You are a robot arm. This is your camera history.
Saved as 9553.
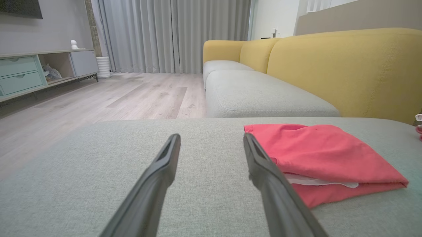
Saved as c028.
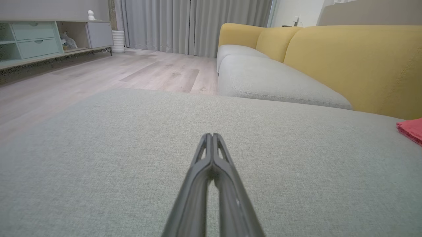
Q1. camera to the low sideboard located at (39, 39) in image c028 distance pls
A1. 141.9 cm

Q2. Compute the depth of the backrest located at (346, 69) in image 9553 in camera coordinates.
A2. 71.3 cm

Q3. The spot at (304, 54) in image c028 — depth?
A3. 119.6 cm

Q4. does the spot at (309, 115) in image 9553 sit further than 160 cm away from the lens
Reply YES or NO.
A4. NO

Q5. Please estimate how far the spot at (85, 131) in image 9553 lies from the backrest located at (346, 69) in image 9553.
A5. 102.5 cm

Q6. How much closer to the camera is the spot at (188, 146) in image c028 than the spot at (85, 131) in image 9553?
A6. 15.4 cm

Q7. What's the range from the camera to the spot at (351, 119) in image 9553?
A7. 48.7 cm

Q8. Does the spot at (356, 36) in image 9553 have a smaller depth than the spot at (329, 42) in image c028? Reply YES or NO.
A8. YES

